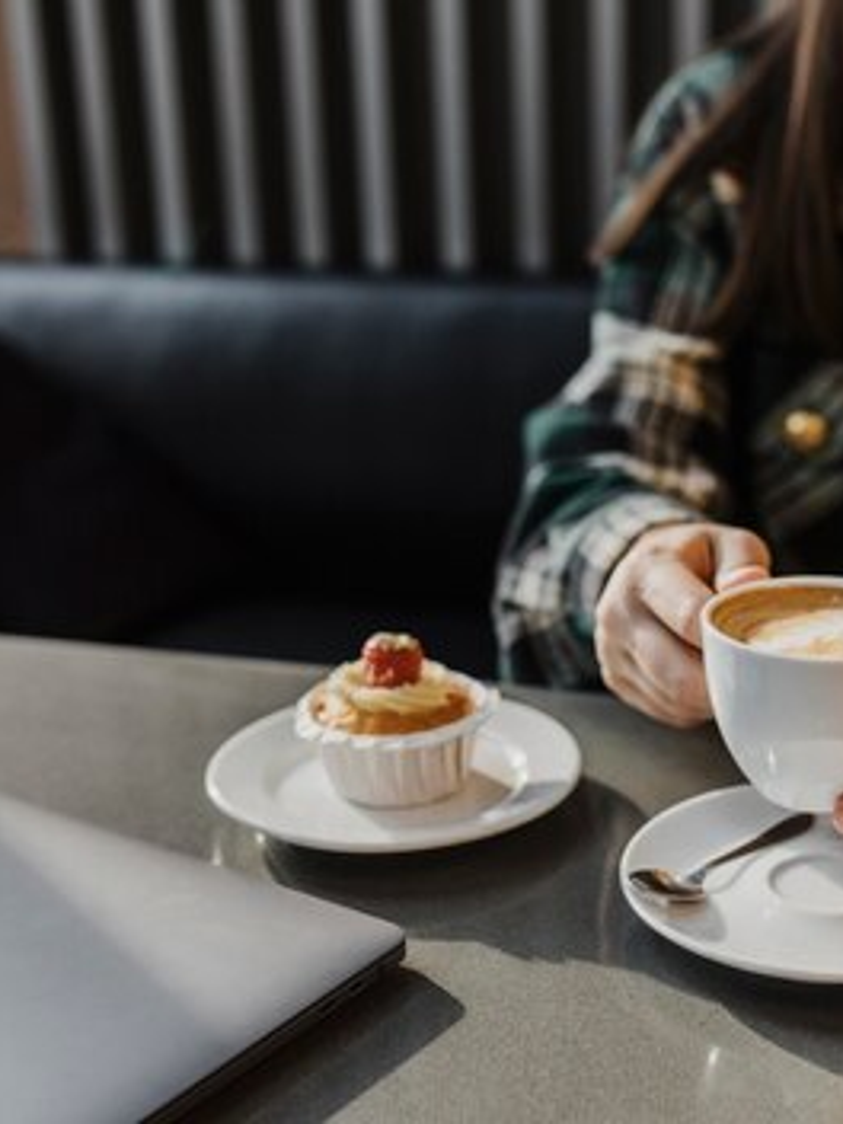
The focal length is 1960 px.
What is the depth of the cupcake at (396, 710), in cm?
90.1
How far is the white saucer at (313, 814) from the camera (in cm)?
91.4
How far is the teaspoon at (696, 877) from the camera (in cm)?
82.3
